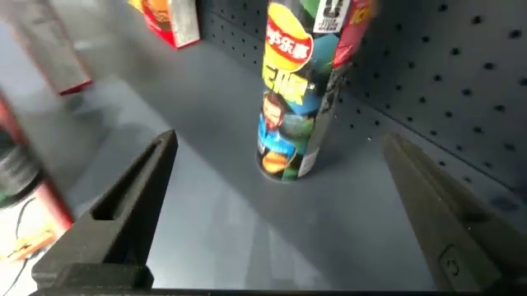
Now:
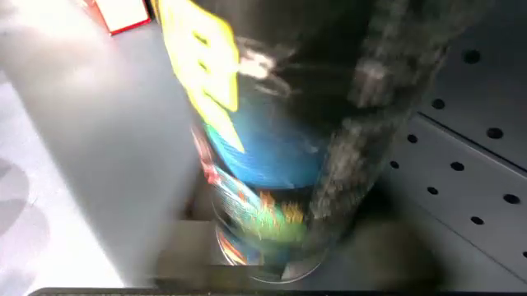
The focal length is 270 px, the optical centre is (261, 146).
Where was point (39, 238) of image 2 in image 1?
hidden
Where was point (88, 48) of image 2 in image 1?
[159, 55]
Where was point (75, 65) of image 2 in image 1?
[155, 67]
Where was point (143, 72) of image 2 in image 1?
[202, 73]
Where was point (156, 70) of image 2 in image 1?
[211, 72]
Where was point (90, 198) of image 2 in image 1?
[192, 144]
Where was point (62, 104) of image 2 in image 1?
[155, 92]
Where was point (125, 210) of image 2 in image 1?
[213, 150]
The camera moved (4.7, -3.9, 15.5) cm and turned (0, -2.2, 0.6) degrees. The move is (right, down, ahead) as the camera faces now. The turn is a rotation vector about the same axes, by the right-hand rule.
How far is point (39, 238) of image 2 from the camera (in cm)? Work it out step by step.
In image 1: hidden, so can't triangulate
Depth ~ 17.2 cm
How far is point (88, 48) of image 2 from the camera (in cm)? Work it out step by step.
In image 1: (159, 55)
Lens distortion: small
Corrected for the turn = (159, 55) rotated by (0, 2.2, -0.6) degrees = (170, 57)
Parallax in x = 170 - 88 = 82 px
Pixels from centre = 170 - 261 = -91 px
Depth = (focal length * move right - pixels from centre * move ahead) / parallax = (270 * 4.7 - (-91) * 15.5) / 82 = (1269 - (-1410.5)) / 82 = 2679.5 / 82 = 32.7 cm
